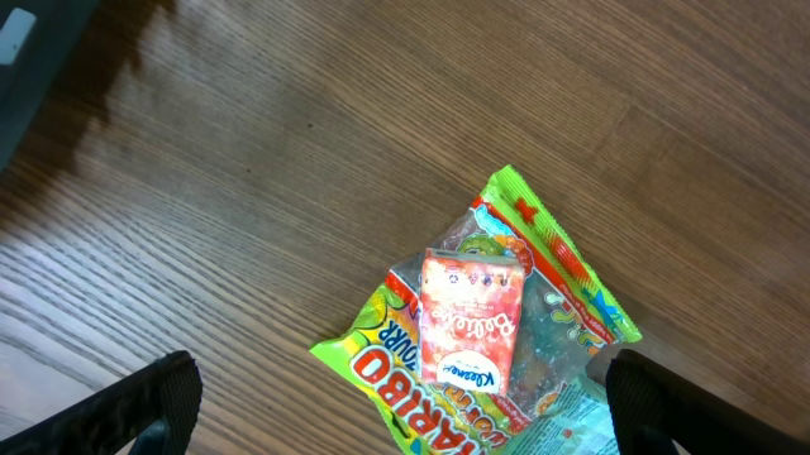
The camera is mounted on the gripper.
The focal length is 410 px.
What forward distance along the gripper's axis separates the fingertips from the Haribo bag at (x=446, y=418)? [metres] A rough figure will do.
0.10
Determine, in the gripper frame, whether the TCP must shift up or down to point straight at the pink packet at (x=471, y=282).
down
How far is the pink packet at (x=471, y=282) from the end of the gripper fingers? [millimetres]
117
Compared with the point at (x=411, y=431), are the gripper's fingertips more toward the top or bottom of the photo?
top
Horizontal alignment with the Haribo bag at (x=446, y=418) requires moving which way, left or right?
right
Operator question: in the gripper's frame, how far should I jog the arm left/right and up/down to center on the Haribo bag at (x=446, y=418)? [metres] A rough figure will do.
right: 0.02 and down: 0.14
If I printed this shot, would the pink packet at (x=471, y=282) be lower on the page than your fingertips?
no
